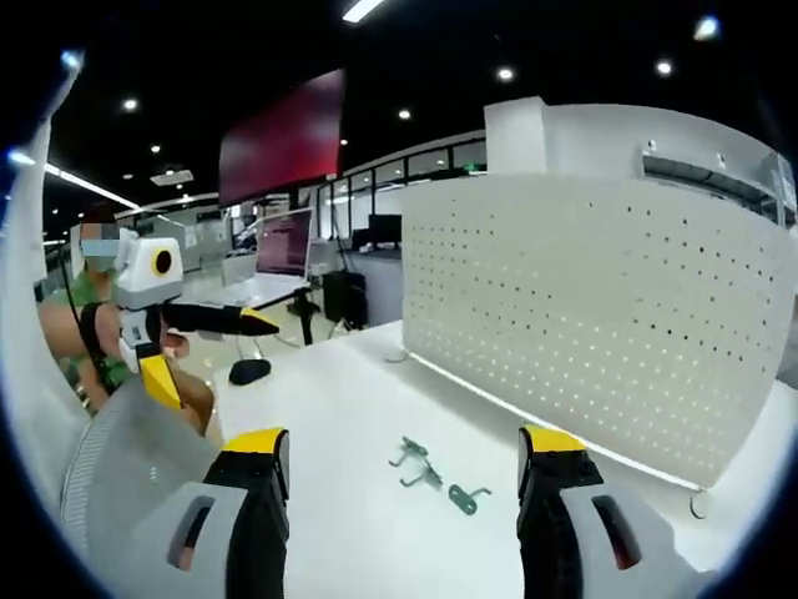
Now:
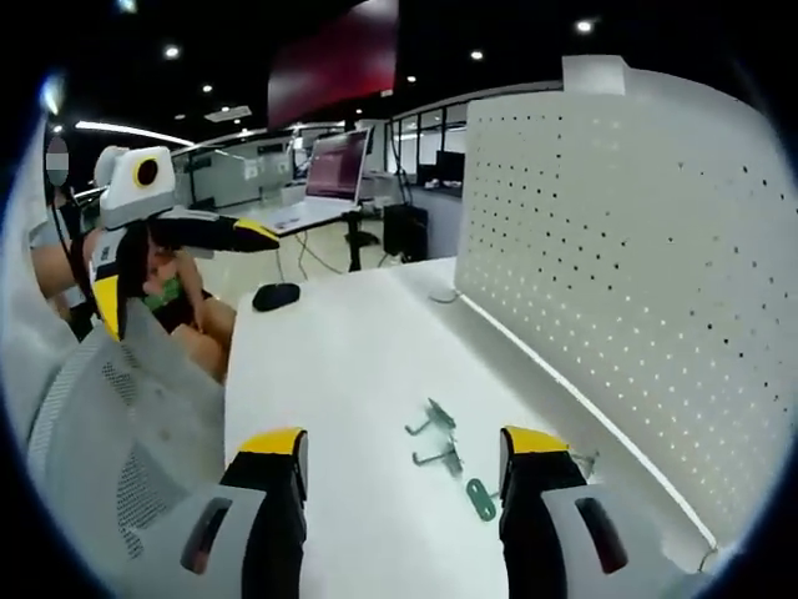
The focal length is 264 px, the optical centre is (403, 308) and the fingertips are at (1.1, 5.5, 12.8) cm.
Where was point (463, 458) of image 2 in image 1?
[440, 475]
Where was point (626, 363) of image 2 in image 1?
[569, 385]
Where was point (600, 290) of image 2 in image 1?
[536, 335]
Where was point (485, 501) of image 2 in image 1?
[466, 499]
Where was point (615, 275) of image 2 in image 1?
[547, 321]
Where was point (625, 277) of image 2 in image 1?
[559, 319]
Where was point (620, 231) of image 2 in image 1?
[547, 286]
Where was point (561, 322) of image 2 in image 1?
[509, 366]
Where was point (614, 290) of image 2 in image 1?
[548, 333]
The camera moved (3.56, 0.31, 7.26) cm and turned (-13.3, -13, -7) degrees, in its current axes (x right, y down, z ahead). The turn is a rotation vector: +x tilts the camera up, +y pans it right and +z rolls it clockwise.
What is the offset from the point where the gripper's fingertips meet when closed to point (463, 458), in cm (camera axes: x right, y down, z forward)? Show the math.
Match in image 1: (440, 475)
Lens distortion: too large to triangulate
Depth ≈ 22.8 cm
Right of the camera ≈ 6.0 cm
Down from the camera ≈ 14.8 cm
From the fingertips = (right, down, depth) - fingertips = (6.0, 14.8, 22.8) - (1.1, 5.5, 12.8) = (4.9, 9.3, 10.0) cm
Would the fingertips close on that exact spot? no
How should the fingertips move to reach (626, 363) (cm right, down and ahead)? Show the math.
Match in image 1: (569, 385)
Lens distortion: too large to triangulate
Depth ≈ 21.2 cm
Right of the camera ≈ 25.0 cm
Down from the camera ≈ 6.1 cm
From the fingertips = (right, down, depth) - fingertips = (25.0, 6.1, 21.2) - (1.1, 5.5, 12.8) = (23.9, 0.6, 8.4) cm
Would the fingertips close on that exact spot? no
